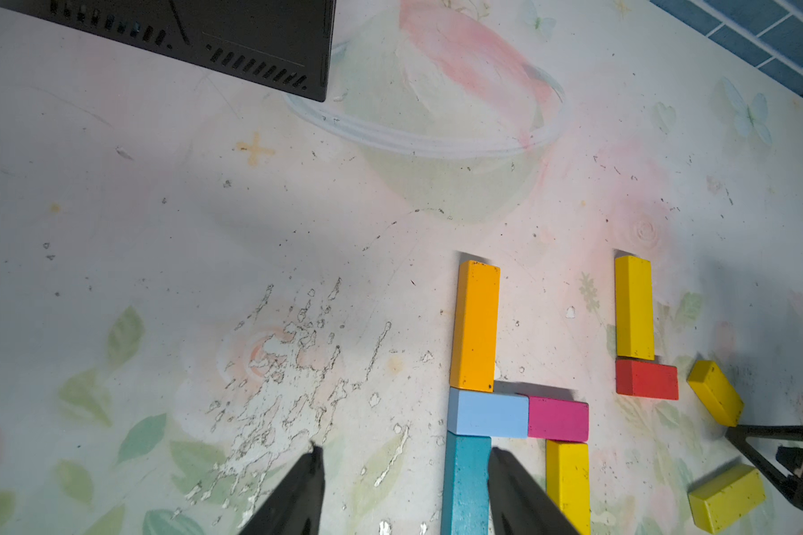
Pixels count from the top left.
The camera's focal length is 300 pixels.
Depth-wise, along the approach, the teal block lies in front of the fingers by 0.06 meters.
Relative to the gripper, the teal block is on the right.
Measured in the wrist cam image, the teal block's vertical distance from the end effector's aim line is 0.12 meters down.
